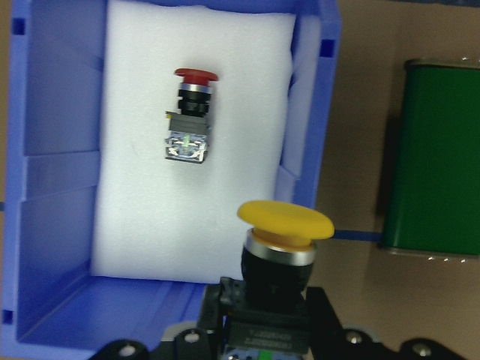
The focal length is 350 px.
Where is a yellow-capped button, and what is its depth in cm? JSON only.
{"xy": [282, 224], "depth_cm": 13.8}
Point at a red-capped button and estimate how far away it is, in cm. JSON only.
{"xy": [196, 76], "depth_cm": 29.0}
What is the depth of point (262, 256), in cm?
13.6
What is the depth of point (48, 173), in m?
0.252
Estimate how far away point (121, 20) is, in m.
0.314
